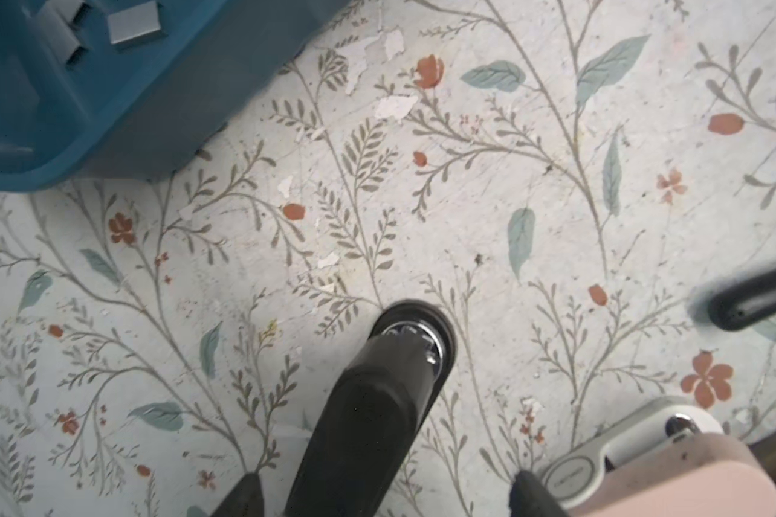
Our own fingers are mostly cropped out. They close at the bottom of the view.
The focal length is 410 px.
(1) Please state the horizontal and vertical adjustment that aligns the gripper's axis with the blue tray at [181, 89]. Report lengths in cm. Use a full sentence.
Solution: To line the gripper up with the blue tray at [181, 89], it should move 6.5 centimeters to the left and 7.5 centimeters up.
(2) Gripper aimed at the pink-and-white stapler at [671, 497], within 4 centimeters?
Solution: No.
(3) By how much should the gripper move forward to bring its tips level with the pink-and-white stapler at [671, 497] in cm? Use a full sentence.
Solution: In the gripper's forward direction, the gap from the tips to the pink-and-white stapler at [671, 497] measures 1.9 centimeters.
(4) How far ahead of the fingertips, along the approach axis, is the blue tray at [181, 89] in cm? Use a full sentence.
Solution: Projected onto the approach axis, the distance from the fingertips to the blue tray at [181, 89] comes to 8.3 centimeters.
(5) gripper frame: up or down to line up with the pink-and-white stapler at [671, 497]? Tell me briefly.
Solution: Move down.
